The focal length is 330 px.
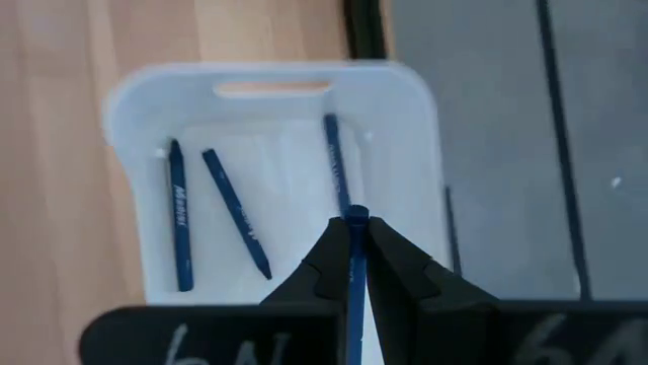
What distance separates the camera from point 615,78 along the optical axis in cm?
149.7

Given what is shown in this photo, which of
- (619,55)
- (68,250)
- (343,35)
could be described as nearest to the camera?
(68,250)

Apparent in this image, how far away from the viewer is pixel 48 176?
182mm

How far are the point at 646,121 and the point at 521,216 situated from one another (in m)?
0.86

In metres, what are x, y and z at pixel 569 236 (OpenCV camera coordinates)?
(1.034, 0.233, 1.366)

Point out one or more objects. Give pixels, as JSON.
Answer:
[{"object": "thin blue crayon", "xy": [353, 266]}]

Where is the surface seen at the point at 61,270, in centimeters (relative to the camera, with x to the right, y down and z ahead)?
(-14.7, 5.0, 18.2)

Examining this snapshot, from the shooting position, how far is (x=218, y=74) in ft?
0.45

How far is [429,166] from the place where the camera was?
165mm

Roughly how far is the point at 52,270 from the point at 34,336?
0.117ft

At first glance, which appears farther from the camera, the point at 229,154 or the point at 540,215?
the point at 540,215

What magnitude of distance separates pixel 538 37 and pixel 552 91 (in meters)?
0.24

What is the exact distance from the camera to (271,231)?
210mm

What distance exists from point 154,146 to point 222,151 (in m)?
0.04

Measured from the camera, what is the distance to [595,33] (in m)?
1.48

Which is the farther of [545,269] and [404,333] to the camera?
[545,269]

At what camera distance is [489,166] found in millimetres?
1286

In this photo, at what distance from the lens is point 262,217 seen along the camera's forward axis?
0.21 metres
